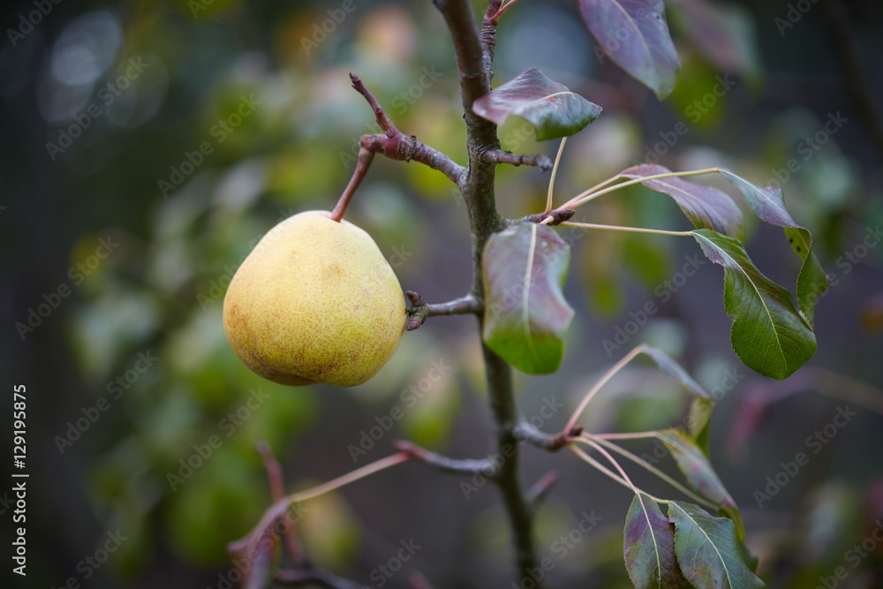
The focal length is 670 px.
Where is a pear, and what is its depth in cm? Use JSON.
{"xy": [315, 305], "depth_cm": 23.0}
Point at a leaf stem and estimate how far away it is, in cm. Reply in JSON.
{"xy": [320, 491], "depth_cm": 29.1}
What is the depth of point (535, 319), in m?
0.193
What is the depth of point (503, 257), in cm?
20.4
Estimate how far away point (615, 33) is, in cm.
21.8
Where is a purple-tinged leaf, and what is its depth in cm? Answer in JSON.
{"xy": [795, 235], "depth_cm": 24.3}
